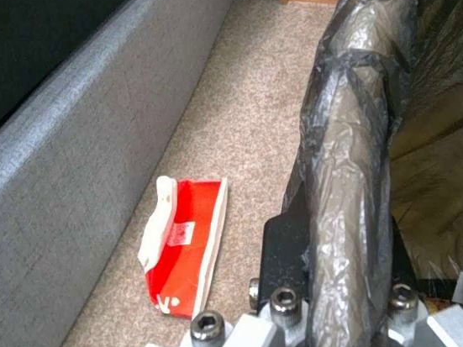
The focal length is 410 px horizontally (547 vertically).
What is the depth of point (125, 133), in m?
0.562
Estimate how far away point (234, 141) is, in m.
0.651
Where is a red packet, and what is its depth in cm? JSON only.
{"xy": [178, 254], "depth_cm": 53.4}
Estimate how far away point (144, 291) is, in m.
0.532
